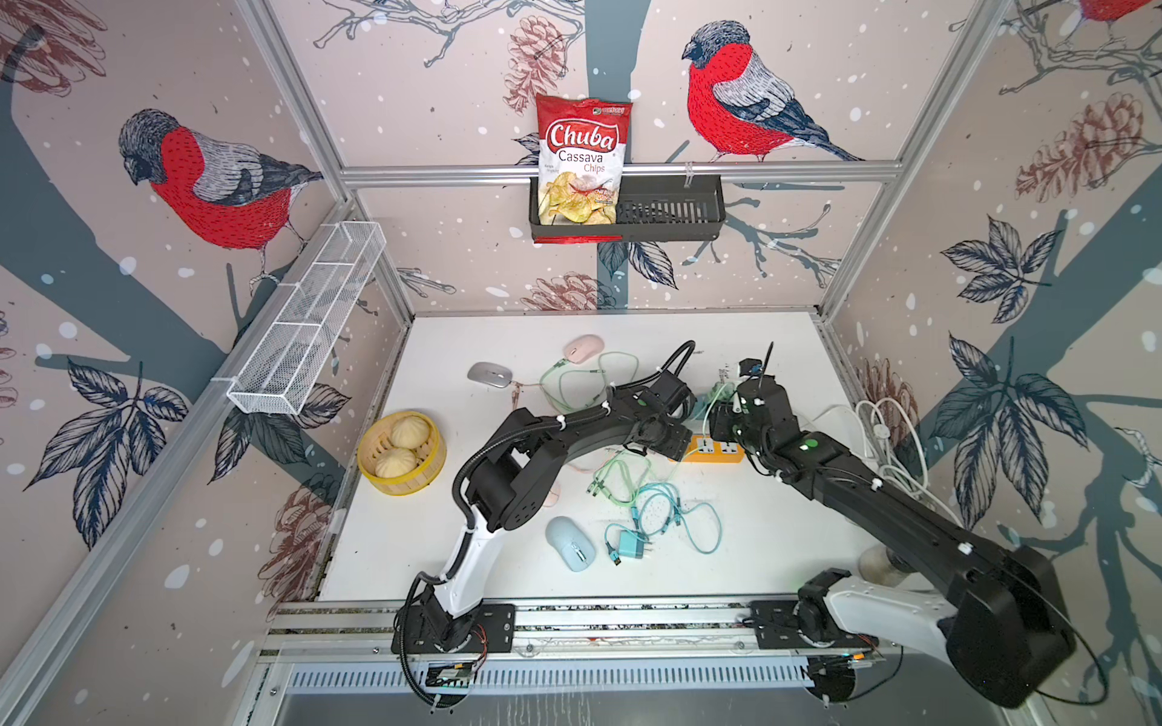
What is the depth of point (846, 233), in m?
1.083
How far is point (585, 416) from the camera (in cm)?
61.9
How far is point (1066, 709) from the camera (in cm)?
68.6
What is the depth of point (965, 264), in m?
0.794
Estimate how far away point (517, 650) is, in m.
0.727
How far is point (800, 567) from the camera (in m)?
0.815
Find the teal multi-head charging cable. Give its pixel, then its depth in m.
(657, 509), 0.880 m
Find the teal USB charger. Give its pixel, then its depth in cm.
(635, 544), 81.2 cm
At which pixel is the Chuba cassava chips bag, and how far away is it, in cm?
(583, 141), 84.4 cm
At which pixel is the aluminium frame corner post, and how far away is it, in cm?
(257, 11), 71.7 cm
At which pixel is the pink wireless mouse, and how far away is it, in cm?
(580, 348), 111.5 cm
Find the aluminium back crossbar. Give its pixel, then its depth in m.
(350, 175), 0.941 m
